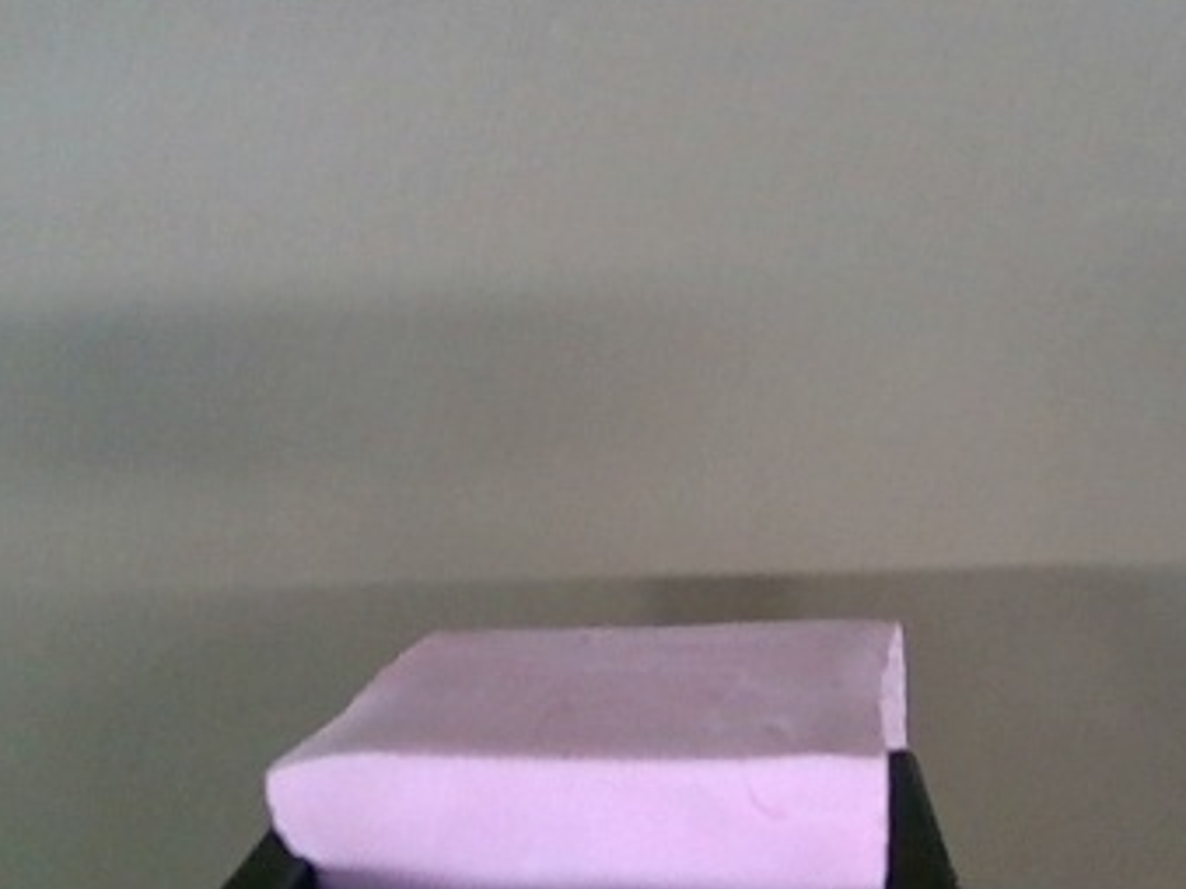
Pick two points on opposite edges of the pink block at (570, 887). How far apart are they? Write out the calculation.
True span ≈ 5.1 cm
Edges: (323, 887), (879, 887)
Span in pixels = 879 − 323 = 556 px
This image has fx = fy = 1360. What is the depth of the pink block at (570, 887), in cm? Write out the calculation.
Distance from the camera = focal length × true span ÷ span in pixels = 1360 × 5.1 ÷ 556 = 12.5 cm
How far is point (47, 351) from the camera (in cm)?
24.3
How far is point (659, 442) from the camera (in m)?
0.23
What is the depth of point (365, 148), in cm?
22.7
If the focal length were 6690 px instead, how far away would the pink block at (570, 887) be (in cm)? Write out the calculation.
Distance from the camera = focal length × true span ÷ span in pixels = 6690 × 5.1 ÷ 556 = 61.4 cm
